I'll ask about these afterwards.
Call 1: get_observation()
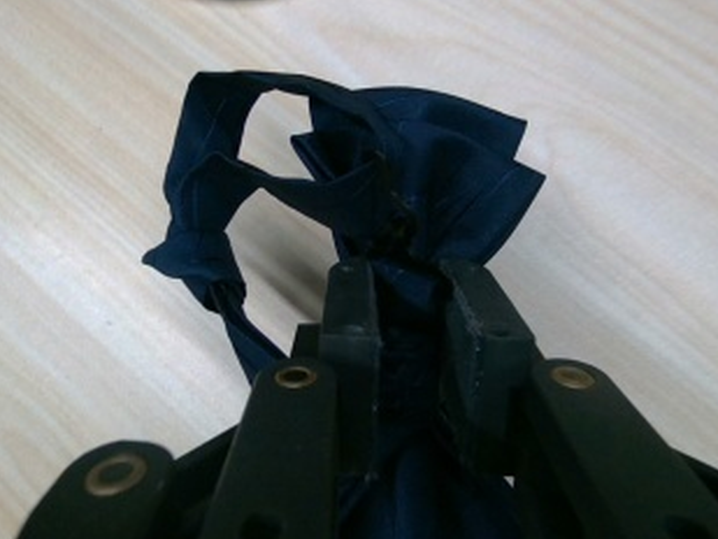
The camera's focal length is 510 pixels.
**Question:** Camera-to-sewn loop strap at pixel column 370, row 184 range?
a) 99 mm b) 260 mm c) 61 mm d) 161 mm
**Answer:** a) 99 mm

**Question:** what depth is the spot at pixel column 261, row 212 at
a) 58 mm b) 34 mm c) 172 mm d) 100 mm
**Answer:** c) 172 mm

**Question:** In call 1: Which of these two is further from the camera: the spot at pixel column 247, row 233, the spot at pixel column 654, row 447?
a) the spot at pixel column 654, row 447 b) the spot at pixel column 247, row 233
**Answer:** b) the spot at pixel column 247, row 233

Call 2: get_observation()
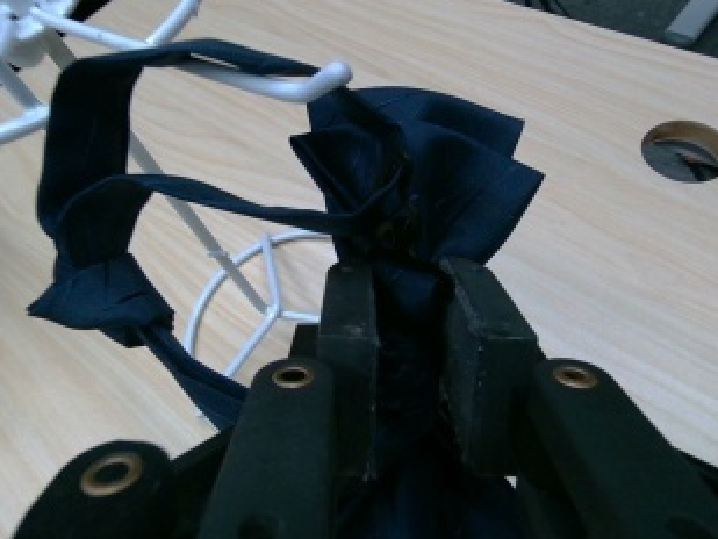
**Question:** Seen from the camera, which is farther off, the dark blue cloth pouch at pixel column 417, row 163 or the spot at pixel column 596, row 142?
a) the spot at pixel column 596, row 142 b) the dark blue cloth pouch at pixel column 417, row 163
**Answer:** a) the spot at pixel column 596, row 142

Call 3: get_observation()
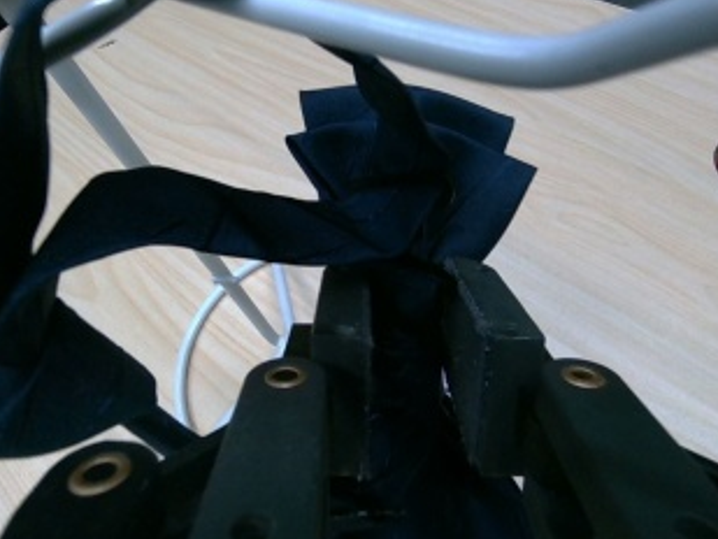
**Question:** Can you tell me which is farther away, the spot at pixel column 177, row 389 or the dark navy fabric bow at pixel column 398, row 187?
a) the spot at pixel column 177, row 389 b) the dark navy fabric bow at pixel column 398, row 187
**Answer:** a) the spot at pixel column 177, row 389

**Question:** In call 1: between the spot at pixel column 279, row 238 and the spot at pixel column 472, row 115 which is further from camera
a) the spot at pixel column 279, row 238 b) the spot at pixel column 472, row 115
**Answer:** a) the spot at pixel column 279, row 238

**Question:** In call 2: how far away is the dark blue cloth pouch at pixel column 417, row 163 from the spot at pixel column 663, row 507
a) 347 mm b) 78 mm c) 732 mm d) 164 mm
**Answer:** b) 78 mm

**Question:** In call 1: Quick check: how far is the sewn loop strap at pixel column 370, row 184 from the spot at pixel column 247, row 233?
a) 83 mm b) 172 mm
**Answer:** a) 83 mm

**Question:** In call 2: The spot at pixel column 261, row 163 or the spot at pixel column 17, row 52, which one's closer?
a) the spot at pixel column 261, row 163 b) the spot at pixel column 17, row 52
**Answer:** b) the spot at pixel column 17, row 52

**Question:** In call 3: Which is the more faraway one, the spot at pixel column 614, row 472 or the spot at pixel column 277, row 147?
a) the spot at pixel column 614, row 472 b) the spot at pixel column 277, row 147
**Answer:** b) the spot at pixel column 277, row 147

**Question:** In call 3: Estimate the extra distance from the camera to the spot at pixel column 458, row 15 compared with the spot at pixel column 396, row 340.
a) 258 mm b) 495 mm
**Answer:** a) 258 mm

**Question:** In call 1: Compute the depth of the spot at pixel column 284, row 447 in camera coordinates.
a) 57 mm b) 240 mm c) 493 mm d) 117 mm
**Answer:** a) 57 mm

